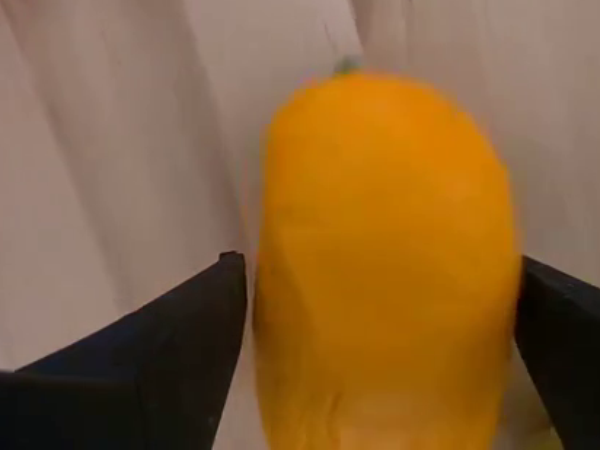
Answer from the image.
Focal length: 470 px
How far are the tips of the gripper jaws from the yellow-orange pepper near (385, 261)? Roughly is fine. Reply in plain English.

The separation between the fingertips and the yellow-orange pepper near (385, 261) measures 20 millimetres.

